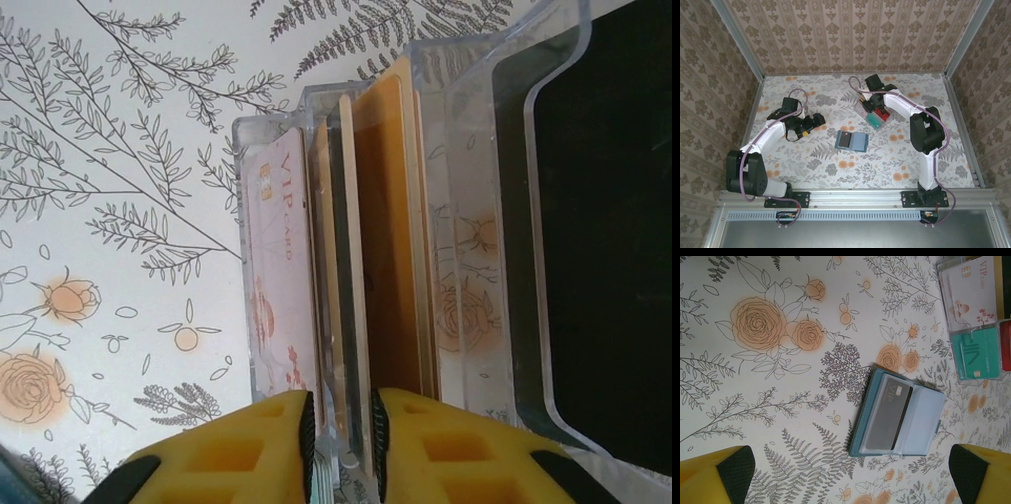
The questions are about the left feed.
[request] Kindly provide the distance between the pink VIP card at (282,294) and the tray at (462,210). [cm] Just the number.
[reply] 8.8
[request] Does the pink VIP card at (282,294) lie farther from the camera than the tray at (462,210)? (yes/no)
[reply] no
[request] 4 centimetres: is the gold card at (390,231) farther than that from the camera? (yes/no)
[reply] yes
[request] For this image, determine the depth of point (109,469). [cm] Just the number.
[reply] 16.0
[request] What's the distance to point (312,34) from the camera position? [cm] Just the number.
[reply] 16.4
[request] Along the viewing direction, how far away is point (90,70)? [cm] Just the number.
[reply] 16.0
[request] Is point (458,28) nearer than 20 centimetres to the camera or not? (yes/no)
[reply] yes
